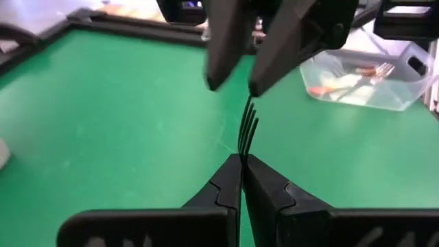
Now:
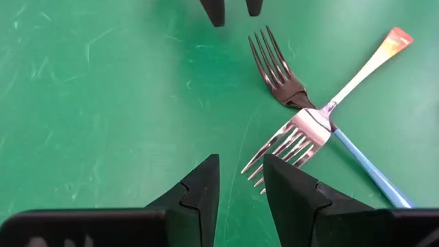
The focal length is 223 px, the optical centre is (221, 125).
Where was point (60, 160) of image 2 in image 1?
out of view
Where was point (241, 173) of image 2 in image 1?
out of view
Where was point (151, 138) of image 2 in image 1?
out of view
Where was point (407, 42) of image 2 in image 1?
out of view
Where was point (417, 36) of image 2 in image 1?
out of view
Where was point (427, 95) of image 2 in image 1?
out of view
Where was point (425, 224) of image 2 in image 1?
on the gripper
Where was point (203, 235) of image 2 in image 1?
on the gripper
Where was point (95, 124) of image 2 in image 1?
out of view
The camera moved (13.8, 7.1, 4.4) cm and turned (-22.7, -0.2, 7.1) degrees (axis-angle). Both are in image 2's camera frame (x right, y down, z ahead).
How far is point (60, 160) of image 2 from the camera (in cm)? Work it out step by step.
Same point in image 1: out of view, so can't triangulate
Depth ≈ 14.8 cm
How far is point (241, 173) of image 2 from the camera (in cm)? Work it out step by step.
Same point in image 1: out of view, so can't triangulate
Depth ≈ 14.8 cm
